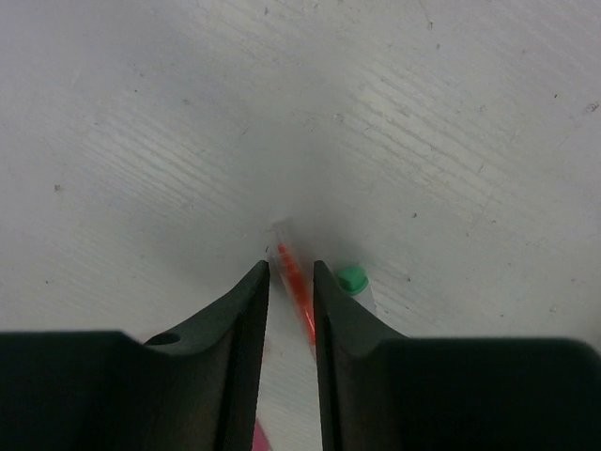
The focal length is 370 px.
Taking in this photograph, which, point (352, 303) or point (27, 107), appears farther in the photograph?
point (27, 107)

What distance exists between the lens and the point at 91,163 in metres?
0.141

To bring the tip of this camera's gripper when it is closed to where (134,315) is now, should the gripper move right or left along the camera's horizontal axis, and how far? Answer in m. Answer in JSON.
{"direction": "left", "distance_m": 0.068}

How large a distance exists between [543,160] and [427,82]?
0.174 ft

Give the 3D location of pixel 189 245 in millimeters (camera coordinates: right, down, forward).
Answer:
(-48, 7, 151)

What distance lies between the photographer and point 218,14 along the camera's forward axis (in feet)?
0.406

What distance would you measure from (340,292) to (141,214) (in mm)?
90

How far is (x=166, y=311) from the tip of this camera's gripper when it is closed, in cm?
5.6

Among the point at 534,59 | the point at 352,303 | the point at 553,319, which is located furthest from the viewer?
the point at 553,319

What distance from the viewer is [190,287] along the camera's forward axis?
0.515 ft

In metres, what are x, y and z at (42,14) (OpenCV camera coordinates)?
(-0.091, -0.074, 0.126)

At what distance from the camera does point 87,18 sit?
12.5 cm

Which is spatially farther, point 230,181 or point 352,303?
point 230,181

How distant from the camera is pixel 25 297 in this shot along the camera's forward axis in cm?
16.1

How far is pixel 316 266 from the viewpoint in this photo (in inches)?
5.46

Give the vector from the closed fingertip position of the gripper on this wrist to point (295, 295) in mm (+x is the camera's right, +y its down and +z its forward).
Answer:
(4, 4, 6)

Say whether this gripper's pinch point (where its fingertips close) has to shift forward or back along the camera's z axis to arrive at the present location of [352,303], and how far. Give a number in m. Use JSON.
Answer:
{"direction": "back", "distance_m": 0.049}

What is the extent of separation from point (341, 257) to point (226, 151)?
0.202 feet

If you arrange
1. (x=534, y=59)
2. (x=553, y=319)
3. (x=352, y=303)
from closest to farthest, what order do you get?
(x=352, y=303) → (x=534, y=59) → (x=553, y=319)

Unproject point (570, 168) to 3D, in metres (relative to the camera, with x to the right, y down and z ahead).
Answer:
(0.099, -0.022, 0.136)

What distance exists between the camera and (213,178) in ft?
0.465

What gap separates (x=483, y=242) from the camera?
0.481 ft

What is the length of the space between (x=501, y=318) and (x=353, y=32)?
0.428ft

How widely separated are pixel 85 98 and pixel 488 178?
0.504ft

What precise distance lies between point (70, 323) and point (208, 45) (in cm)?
13.5

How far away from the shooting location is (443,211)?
0.143m
